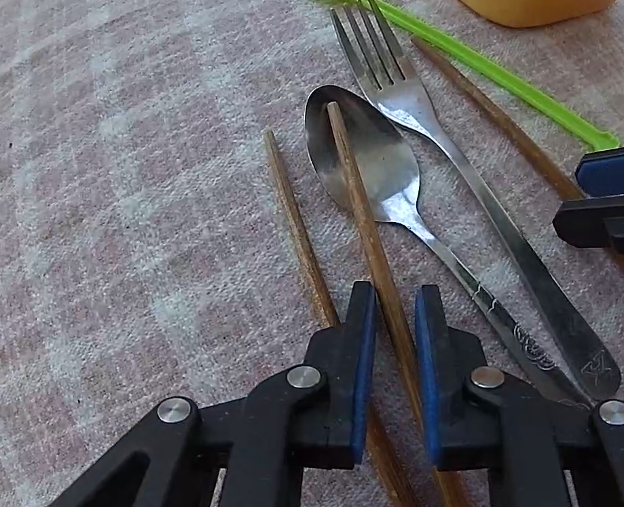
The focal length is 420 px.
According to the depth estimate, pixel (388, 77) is 0.152 meters from the camera.
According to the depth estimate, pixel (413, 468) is 0.115 meters from the camera.
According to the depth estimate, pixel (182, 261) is 0.136 meters from the camera.
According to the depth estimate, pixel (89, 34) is 0.168 meters from the camera.
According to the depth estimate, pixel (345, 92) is 0.142 meters from the camera.
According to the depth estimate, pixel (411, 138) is 0.146 meters from the camera.
